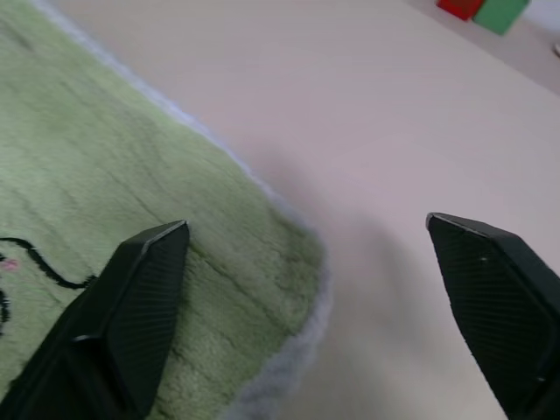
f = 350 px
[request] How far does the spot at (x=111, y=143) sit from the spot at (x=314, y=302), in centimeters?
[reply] 9.6
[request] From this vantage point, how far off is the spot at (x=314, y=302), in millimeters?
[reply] 109
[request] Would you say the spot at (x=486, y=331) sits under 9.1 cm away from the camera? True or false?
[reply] true
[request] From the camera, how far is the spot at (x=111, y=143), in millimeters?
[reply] 132
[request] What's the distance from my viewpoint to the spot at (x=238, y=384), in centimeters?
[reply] 9.1
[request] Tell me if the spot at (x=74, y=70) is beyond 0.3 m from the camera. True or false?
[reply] false
